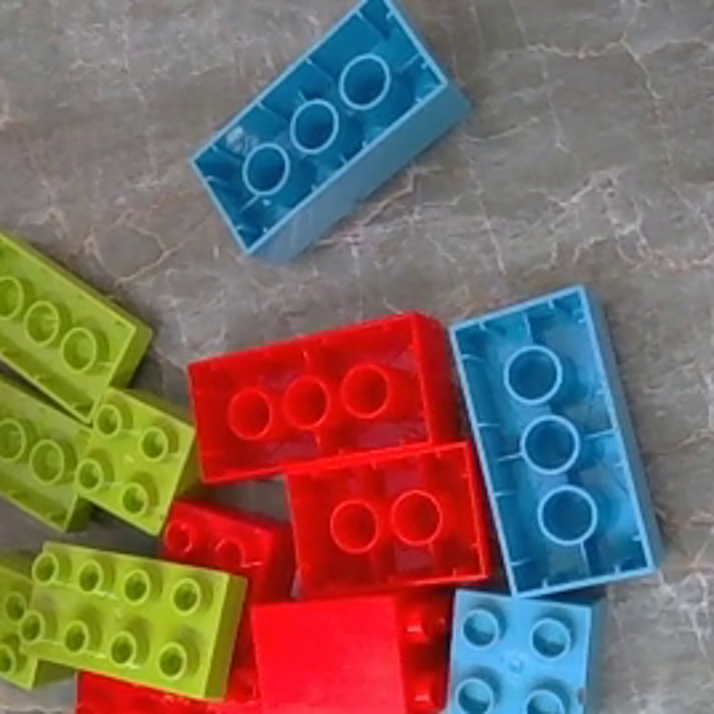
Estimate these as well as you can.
Once the picture is given a quarter turn to the left, is the small red studded plastic brick seen at <368, 384> positioned lower or higher than the blue brick seen at <542, 384>?
Answer:
lower
Suppose the blue brick seen at <542, 384> is pushed on its left side, camera view. Does it slide toward the small red studded plastic brick seen at <368, 384>?
Answer:
no
